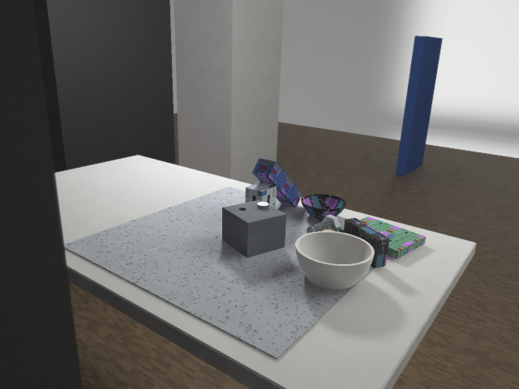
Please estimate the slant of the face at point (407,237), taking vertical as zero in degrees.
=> 90
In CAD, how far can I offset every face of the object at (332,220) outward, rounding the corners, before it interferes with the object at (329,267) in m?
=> 0.072
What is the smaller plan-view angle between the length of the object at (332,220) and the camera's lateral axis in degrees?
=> 40
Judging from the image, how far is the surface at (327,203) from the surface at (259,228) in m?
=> 0.265
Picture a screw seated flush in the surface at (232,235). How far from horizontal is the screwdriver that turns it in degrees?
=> 0
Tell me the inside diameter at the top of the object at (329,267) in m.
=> 0.109
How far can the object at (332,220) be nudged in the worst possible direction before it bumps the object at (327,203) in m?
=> 0.019
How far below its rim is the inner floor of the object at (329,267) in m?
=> 0.047
